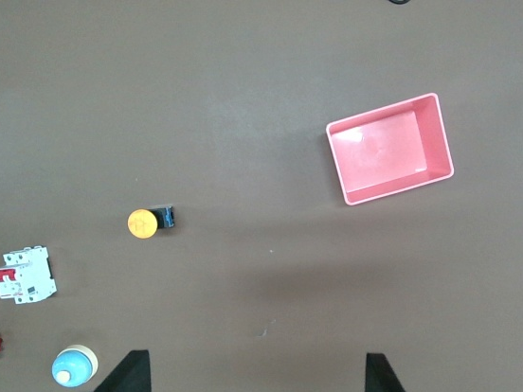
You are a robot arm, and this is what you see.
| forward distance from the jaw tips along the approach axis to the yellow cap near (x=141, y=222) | 32.6cm. |
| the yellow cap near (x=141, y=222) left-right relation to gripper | Left. |
